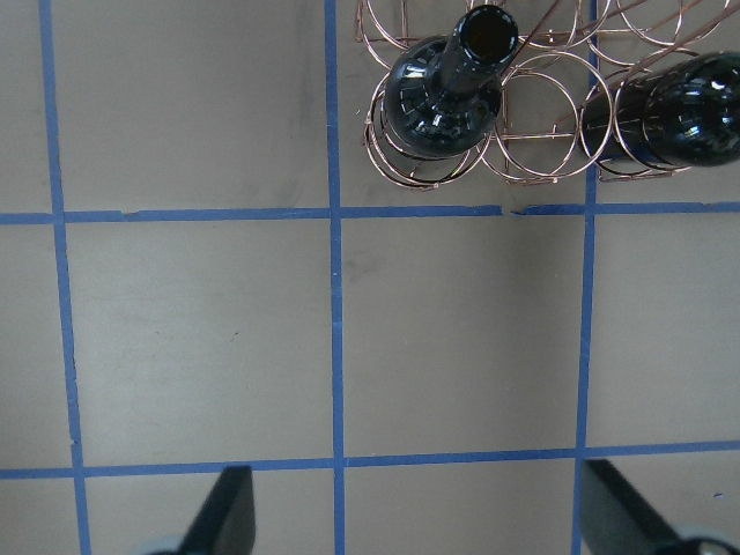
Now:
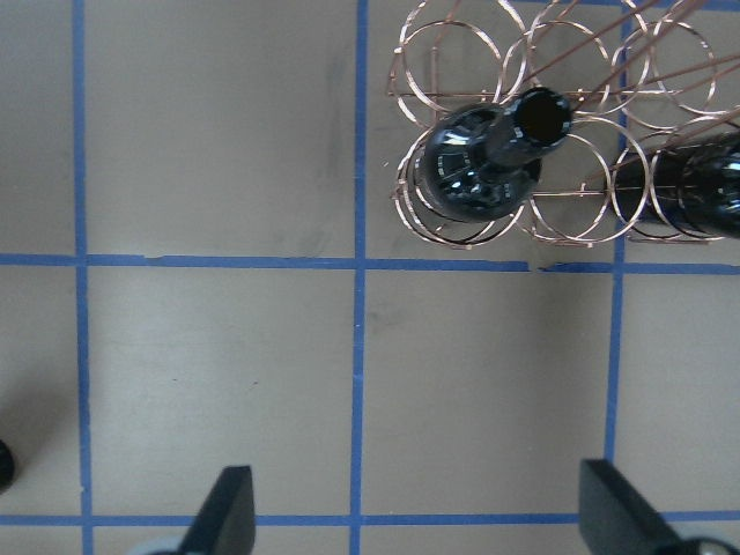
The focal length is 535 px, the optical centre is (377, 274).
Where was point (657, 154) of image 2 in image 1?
[620, 87]
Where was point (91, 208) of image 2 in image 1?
[65, 165]
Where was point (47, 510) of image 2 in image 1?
[40, 463]
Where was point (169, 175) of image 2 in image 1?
[141, 128]
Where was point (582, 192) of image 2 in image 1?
[553, 134]
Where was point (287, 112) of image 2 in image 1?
[256, 61]
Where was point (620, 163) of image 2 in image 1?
[587, 100]
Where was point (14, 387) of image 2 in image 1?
out of view
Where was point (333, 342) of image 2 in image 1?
[312, 291]
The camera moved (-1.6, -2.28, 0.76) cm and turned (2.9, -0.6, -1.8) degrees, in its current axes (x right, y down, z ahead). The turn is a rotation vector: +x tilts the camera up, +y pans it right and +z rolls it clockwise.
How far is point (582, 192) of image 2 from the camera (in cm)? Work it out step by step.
In image 1: (553, 134)
Lens distortion: small
With the camera's turn undone = (553, 134) rotated by (-2.9, 0.6, 1.8) degrees = (561, 168)
Parallax in y = 168 − 192 = -24 px
Pixels from centre = 168 − 274 = -106 px
Depth = (focal length × move down − pixels from centre × move ahead) ÷ parallax = (535 × (-2.28) − (-106) × 0.76) ÷ (-24) = (-1219.8 − (-80.56)) ÷ (-24) = -1139.24 ÷ (-24) = 47.5 cm
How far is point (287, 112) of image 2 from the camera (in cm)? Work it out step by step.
In image 1: (256, 61)
Lens distortion: small
With the camera's turn undone = (256, 61) rotated by (-2.9, 0.6, 1.8) degrees = (270, 89)
Parallax in y = 89 − 112 = -23 px
Pixels from centre = 89 − 274 = -185 px
Depth = (focal length × move down − pixels from centre × move ahead) ÷ parallax = (535 × (-2.28) − (-185) × 0.76) ÷ (-23) = (-1219.8 − (-140.6)) ÷ (-23) = -1079.2 ÷ (-23) = 46.9 cm
